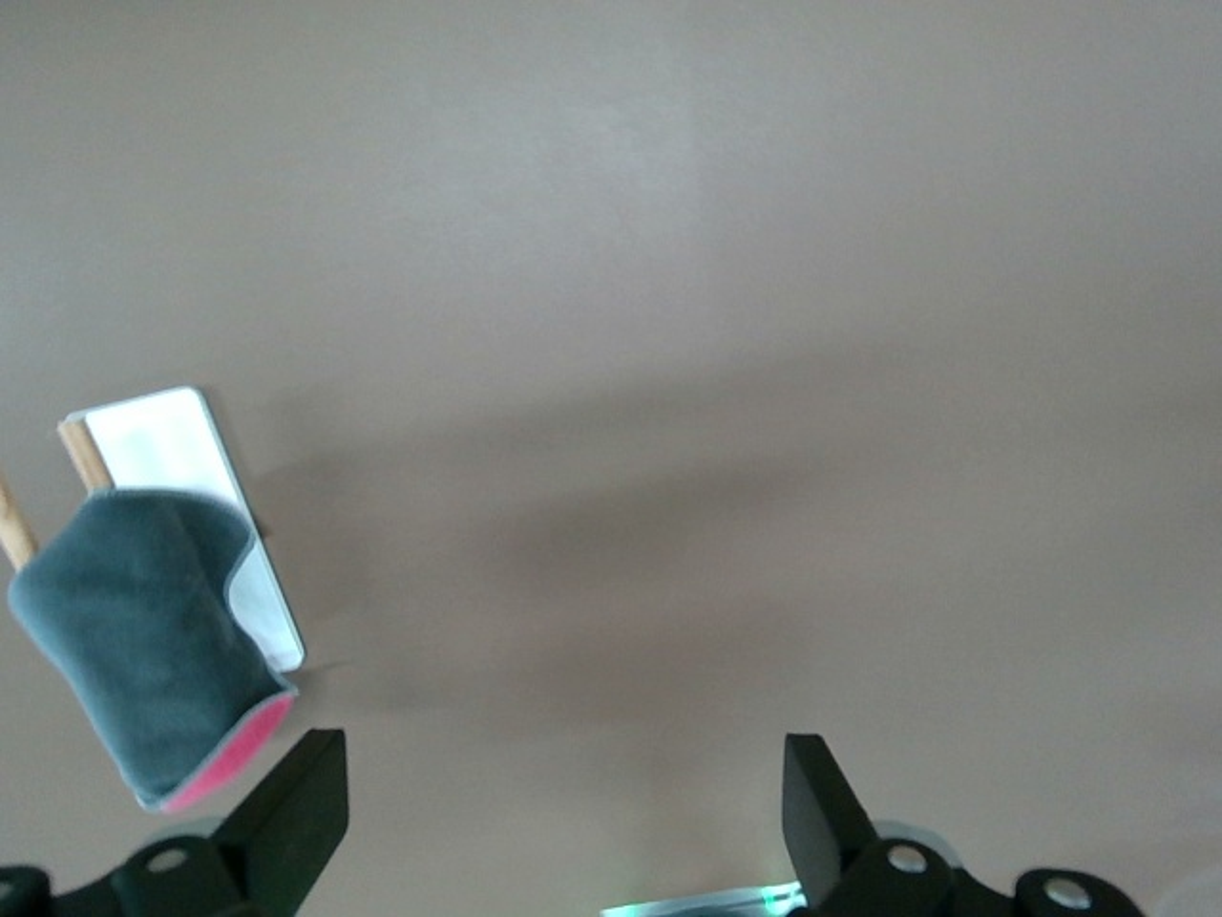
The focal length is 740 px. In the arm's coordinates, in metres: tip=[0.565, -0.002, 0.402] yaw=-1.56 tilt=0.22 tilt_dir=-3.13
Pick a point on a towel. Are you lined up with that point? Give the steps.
Towel: pixel (121, 600)
Where the gripper would land: (600, 384)
Error right in the picture ~ -0.310 m
Error up in the picture ~ -0.110 m
Picture right, in the arm's axes = (cos(yaw), sin(yaw)) = (cos(-1.56), sin(-1.56)) = (0.011, -1.000)
Picture up, in the arm's axes = (-sin(yaw), cos(yaw)) = (1.000, 0.011)
Move = error right * picture right + error up * picture up = -0.310 * (0.011, -1.000) + (-0.110) * (1.000, 0.011) = (-0.113, 0.309) m
Goal = tip + move = (0.565, -0.002) + (-0.113, 0.309) = (0.452, 0.307) m
Distance to move = sqrt((-0.113)**2 + 0.309**2) = 0.329 m
Lined up (within 0.02 m)? 0.329 >= 0.02, so no
